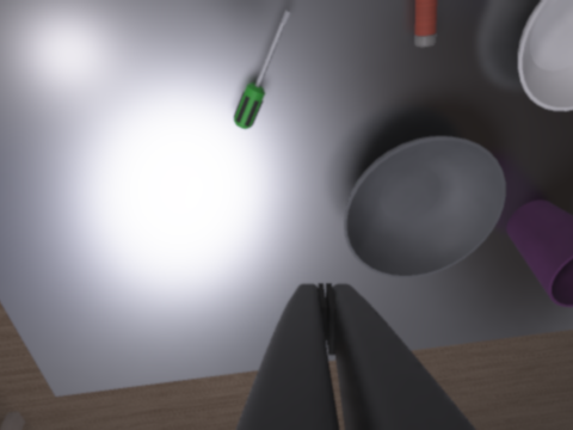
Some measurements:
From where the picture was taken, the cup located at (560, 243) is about 0.417 m away.
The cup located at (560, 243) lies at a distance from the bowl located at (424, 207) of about 0.139 m.
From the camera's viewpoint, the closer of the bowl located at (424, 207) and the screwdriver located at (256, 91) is the screwdriver.
